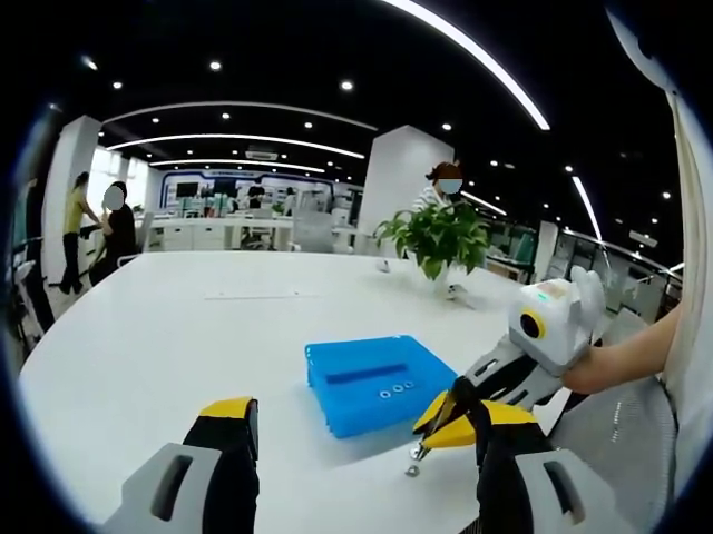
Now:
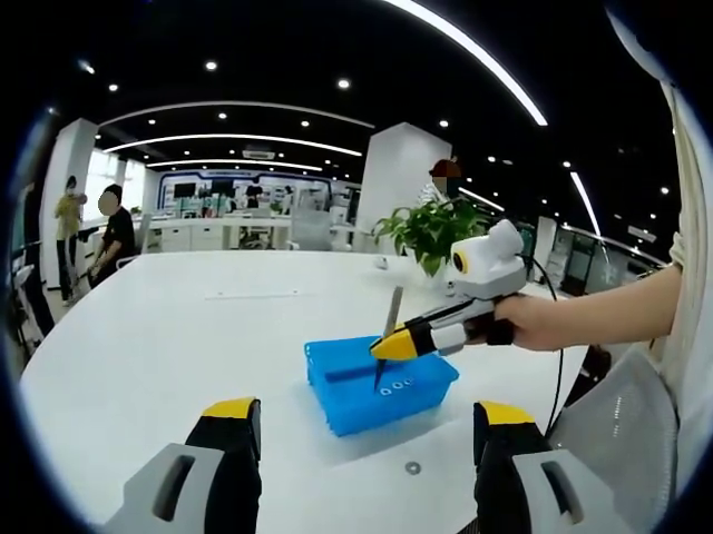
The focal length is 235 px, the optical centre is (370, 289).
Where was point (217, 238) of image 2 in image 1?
[219, 238]
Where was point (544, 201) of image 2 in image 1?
[545, 206]
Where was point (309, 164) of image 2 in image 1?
[311, 165]
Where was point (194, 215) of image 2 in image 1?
[196, 214]
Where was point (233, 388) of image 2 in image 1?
[232, 389]
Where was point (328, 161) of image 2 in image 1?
[330, 163]
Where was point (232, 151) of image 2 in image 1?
[235, 152]
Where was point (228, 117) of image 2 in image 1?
[231, 117]
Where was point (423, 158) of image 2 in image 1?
[426, 161]
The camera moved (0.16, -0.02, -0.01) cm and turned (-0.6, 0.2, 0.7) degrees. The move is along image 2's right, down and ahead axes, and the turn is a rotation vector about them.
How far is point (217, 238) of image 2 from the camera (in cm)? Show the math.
Match in image 1: (219, 238)
Lens distortion: too large to triangulate
Depth ≈ 210.6 cm
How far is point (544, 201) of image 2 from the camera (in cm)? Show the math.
Match in image 1: (545, 206)
Lens distortion: too large to triangulate
Depth ≈ 408.3 cm
